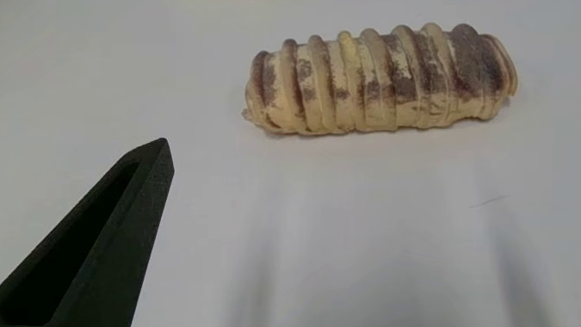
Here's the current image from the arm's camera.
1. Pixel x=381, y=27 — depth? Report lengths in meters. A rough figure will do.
approximately 0.43 m
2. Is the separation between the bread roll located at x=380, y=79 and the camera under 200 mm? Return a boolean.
false
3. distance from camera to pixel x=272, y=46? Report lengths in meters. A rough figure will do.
approximately 0.42 m
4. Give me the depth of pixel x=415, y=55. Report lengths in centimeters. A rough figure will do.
approximately 31 cm
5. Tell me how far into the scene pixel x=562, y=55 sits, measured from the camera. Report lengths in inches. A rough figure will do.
approximately 15 in
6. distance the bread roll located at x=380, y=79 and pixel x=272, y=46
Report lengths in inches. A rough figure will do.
approximately 5 in
